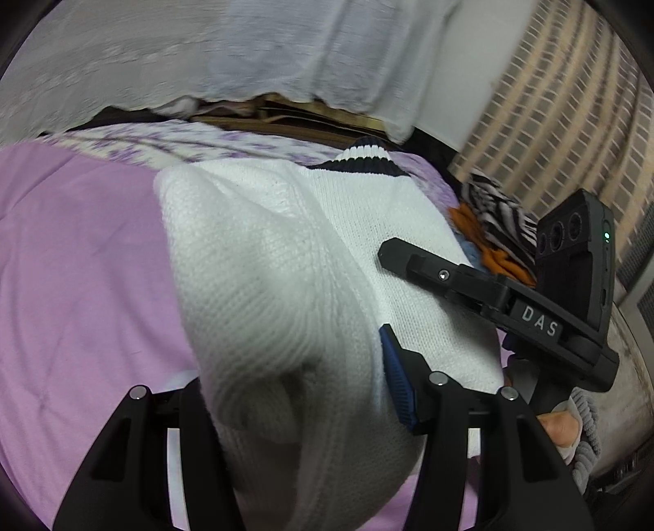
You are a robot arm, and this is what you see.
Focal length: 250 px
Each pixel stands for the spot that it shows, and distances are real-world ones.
The Euclidean distance from pixel <378, 205> to pixel <370, 412> measures 11.9 centimeters.
From the look of it, pixel <320, 320> is 8.1 centimeters from the camera.
Between pixel <488, 357> and pixel <143, 127>, the distance is 64.6 centimeters.
